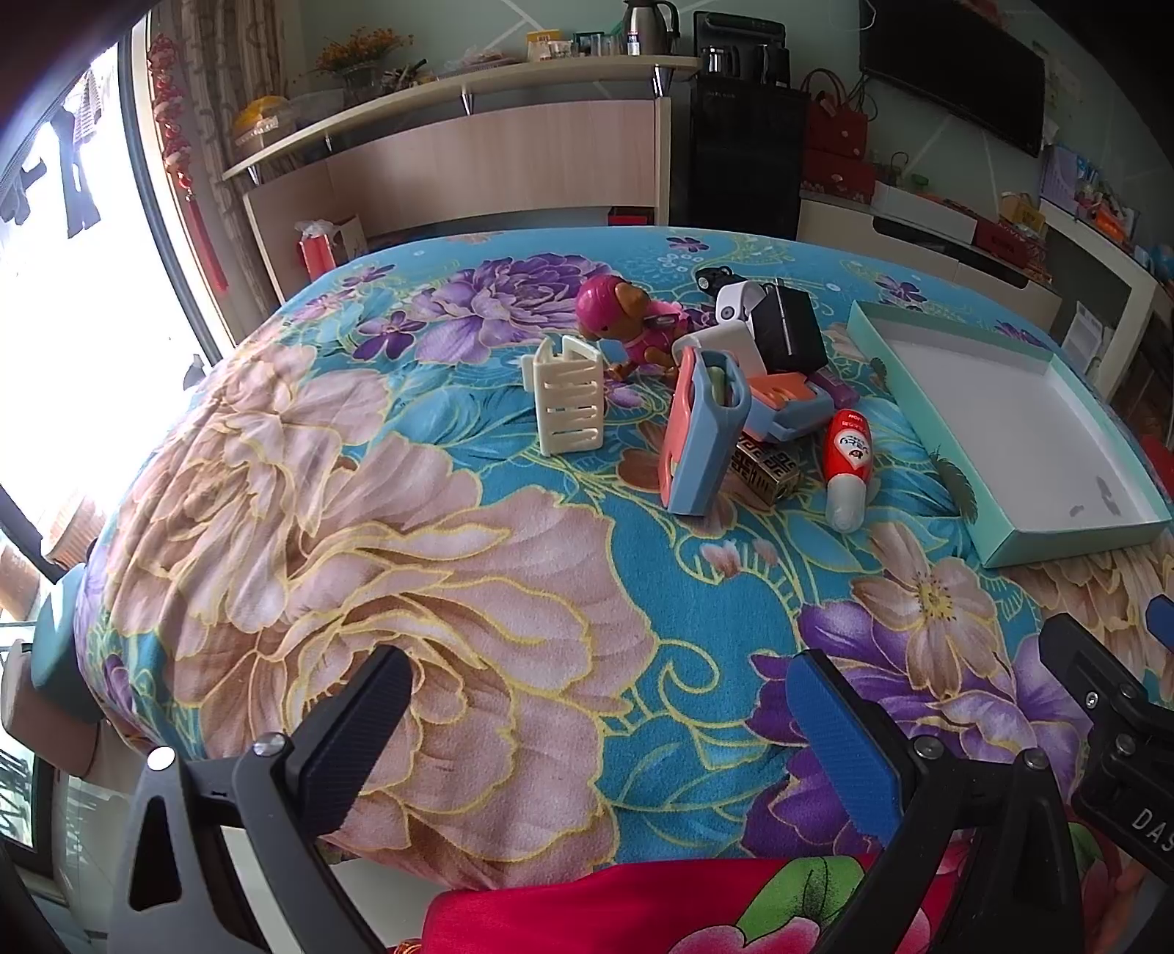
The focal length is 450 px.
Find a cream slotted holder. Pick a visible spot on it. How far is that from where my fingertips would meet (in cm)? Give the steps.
Where the fingertips would meet: pixel (595, 634), depth ≈ 13.1 cm
Cream slotted holder: pixel (564, 396), depth ≈ 19.7 cm
Ahead = object depth - fingertip depth = 19.7 - 13.1 = 6.6 cm
Right of the fingertips ≈ -1.4 cm
Down from the fingertips ≈ -8.9 cm
Distance = √(ahead² + right² + down²) = √(6.6² + (-1.4)² + (-8.9)²) = 11.2 cm
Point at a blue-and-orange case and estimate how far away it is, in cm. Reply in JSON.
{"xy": [701, 433], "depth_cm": 15.6}
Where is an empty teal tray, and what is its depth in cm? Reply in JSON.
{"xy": [932, 440], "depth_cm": 20.5}
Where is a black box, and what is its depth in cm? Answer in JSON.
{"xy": [789, 330], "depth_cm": 22.8}
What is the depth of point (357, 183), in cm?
113.5
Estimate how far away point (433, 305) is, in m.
0.347
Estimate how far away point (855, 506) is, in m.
0.178
